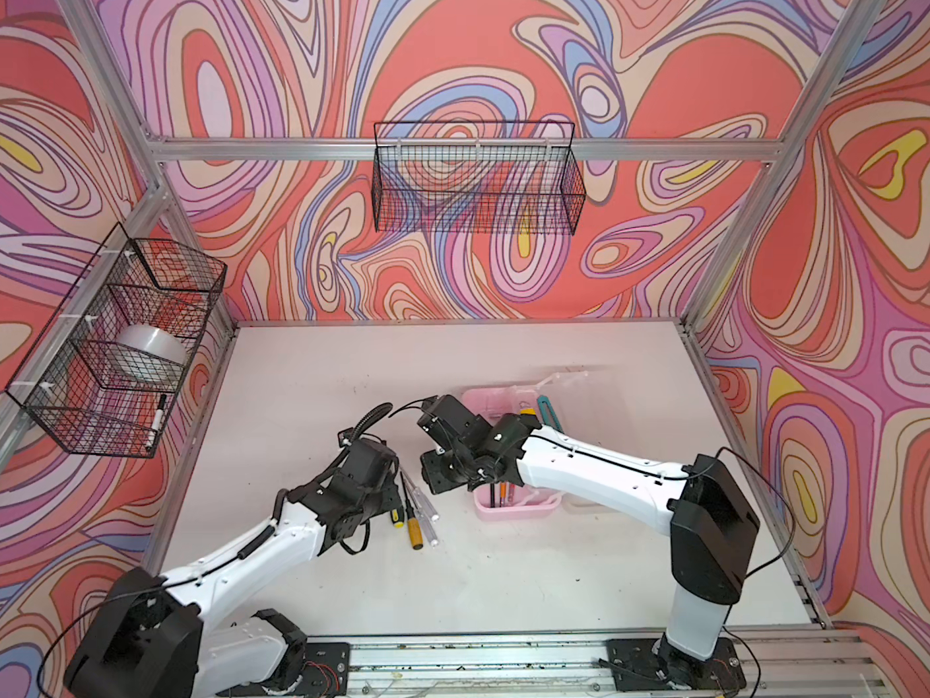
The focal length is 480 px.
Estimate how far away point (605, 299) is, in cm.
125.2
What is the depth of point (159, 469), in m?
0.98
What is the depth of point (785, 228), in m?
0.96
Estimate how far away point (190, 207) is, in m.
1.02
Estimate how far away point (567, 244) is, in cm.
112.9
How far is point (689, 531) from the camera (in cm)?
44.6
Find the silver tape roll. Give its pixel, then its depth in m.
(150, 346), 0.745 m
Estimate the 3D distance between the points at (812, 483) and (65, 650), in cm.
125.0
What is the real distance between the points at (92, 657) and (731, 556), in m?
0.59
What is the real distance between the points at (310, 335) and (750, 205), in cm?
105.6
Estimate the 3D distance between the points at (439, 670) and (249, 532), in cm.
42.9
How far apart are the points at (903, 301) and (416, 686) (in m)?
0.91
